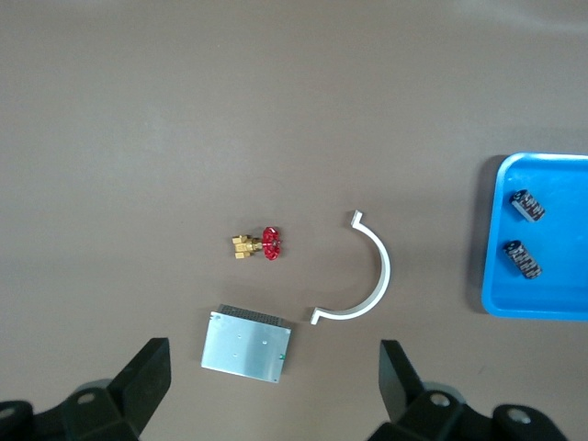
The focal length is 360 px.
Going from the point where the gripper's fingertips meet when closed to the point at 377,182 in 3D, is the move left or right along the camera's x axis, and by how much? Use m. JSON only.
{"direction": "right", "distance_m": 0.138}

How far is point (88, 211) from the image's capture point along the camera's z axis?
22.58 inches

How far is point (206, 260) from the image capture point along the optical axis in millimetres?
586

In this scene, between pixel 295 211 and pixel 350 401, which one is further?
pixel 350 401

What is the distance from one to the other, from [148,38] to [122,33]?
0.129 feet

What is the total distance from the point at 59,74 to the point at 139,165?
0.593ft

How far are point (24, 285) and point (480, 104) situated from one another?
79.7 cm

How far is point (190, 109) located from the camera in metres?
0.552

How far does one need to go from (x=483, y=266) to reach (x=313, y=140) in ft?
1.152

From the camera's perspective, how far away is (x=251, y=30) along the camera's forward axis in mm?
537

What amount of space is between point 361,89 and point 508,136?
0.807 feet

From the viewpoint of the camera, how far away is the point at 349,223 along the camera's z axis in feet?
1.897

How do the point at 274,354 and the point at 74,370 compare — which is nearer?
the point at 274,354

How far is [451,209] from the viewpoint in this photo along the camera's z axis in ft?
1.891

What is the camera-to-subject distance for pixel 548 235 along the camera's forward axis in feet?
1.911

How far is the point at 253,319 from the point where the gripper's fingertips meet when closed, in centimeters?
42.3

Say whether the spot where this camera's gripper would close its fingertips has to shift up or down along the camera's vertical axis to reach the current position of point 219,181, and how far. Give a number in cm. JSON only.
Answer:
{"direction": "up", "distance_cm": 13.1}

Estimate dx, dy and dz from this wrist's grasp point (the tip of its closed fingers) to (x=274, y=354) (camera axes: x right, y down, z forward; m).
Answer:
(-0.026, 0.146, 0.407)

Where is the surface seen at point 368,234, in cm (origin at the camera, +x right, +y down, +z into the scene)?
(11.3, 1.6, 55.9)

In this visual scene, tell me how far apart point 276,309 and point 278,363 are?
3.38 inches

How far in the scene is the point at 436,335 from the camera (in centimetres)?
60.5

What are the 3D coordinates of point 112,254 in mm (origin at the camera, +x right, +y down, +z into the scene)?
(-304, 49, 583)

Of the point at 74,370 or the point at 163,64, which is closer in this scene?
the point at 163,64

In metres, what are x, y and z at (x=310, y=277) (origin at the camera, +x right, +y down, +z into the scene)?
(0.022, 0.087, 0.590)

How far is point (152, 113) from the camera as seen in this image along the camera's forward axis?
1.813 feet
